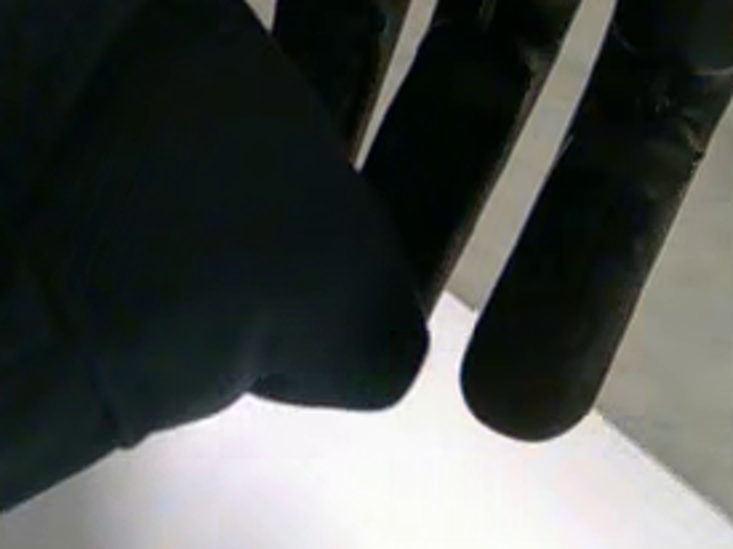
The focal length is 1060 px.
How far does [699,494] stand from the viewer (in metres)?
0.637

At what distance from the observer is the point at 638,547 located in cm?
52.2

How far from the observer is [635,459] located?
0.595 metres

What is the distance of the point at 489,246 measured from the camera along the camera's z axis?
645mm
